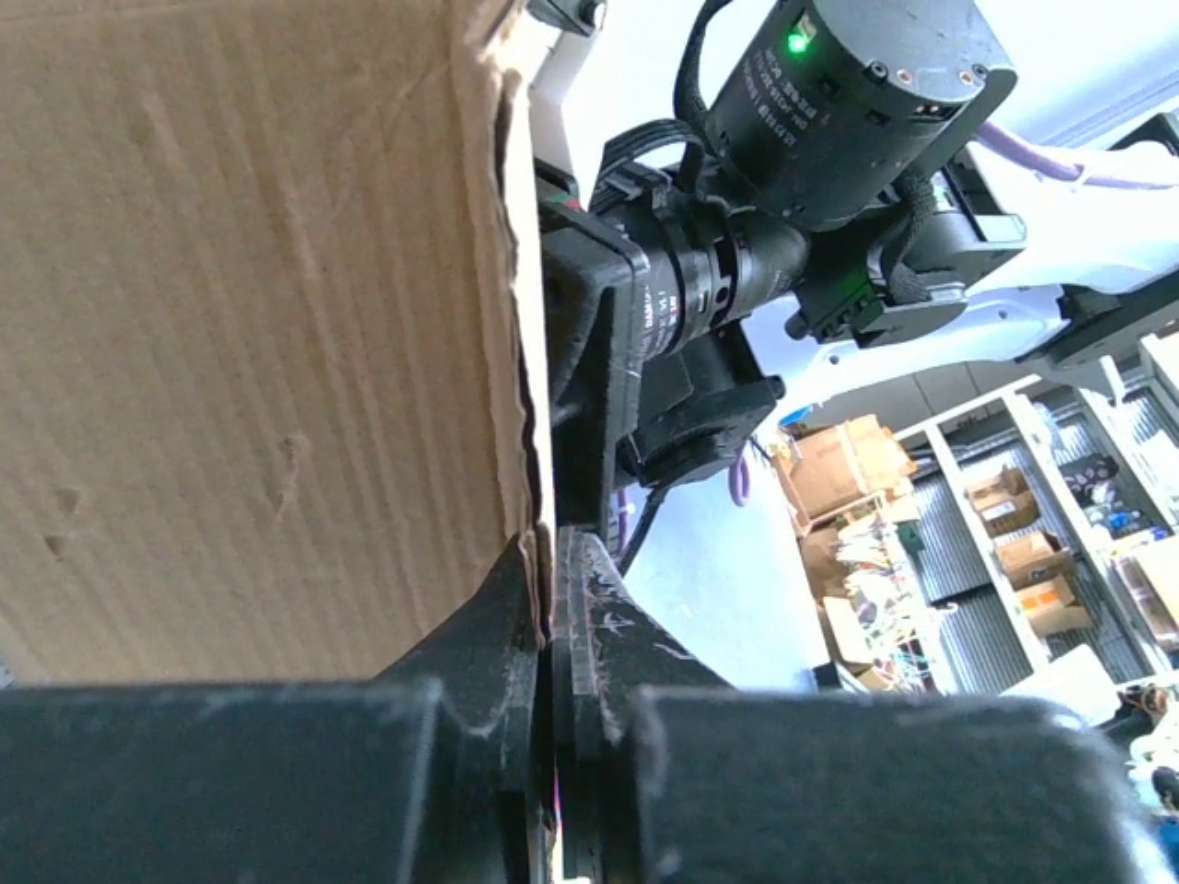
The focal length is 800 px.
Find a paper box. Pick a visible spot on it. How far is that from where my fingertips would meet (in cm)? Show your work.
Where the fingertips would meet: at (559, 550), depth ~ 14.9 cm
Paper box: at (1036, 557), depth ~ 321.1 cm
Ahead = object depth - fingertip depth = 321.1 - 14.9 = 306.2 cm
Right of the fingertips ~ 190.1 cm
Down from the fingertips ~ 41.7 cm
Straight-line distance = sqrt(ahead**2 + right**2 + down**2) = sqrt(306.2**2 + 190.1**2 + 41.7**2) = 362.8 cm
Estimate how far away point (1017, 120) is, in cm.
67.9
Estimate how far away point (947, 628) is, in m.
3.316
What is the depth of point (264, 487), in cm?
13.6
